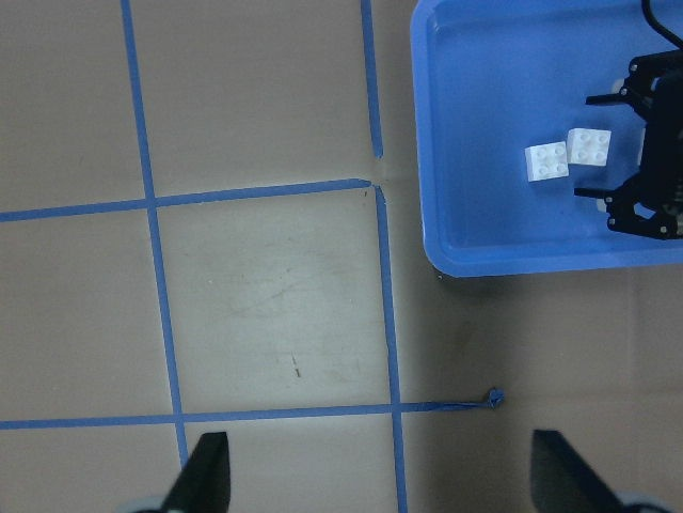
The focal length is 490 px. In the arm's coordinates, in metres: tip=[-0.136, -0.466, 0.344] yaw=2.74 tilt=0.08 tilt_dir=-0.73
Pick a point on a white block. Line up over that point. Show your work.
White block: at (546, 159)
Going straight down, the gripper lands at: (386, 284)
Gap right in the picture ≈ 0.151 m
Gap up in the picture ≈ 0.120 m
Picture right, in the arm's axes = (cos(yaw), sin(yaw)) = (cos(2.74), sin(2.74)) = (-0.920, 0.391)
Picture up, in the arm's axes = (-sin(yaw), cos(yaw)) = (-0.391, -0.920)
Move = gap right · picture right + gap up · picture up = 0.151 · (-0.920, 0.391) + 0.120 · (-0.391, -0.920) = (-0.186, -0.051) m
Target = tip + move = (-0.136, -0.466) + (-0.186, -0.051) = (-0.322, -0.517) m
Distance to move = √((-0.186)² + (-0.051)²) = 0.193 m
Lined up before the move (within 0.02 m)? 0.193 ≥ 0.02, so no
